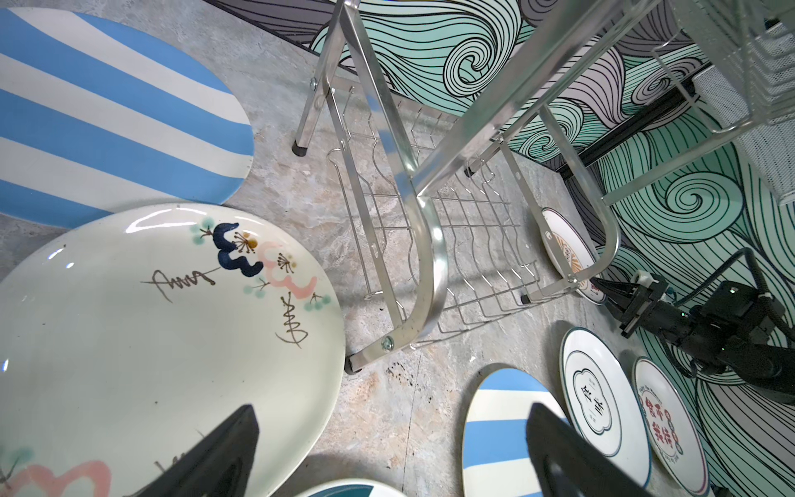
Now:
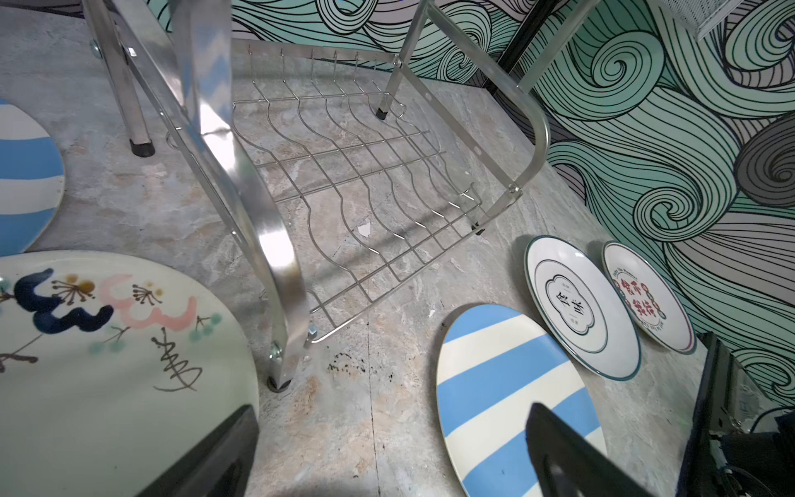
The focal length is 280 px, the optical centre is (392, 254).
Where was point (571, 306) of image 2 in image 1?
[592, 403]
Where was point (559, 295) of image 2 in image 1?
[584, 388]
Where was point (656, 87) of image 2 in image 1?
[727, 231]
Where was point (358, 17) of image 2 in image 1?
[472, 86]
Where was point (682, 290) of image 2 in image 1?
[706, 434]
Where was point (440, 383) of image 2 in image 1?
[468, 421]
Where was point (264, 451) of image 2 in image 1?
[331, 415]
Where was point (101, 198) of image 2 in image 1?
[267, 179]
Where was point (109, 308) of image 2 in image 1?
[261, 264]
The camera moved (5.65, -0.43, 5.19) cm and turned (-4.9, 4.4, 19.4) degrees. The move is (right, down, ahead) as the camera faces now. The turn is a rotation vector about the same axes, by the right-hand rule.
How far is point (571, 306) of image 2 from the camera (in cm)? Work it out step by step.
Match in image 1: (592, 403)
Lens distortion: small, but non-square pixels can throw off triangulation
Depth by eye ≈ 40.8 cm
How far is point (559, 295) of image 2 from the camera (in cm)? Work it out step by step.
Match in image 1: (584, 388)
Lens distortion: small, but non-square pixels can throw off triangulation
Depth by eye ≈ 40.9 cm
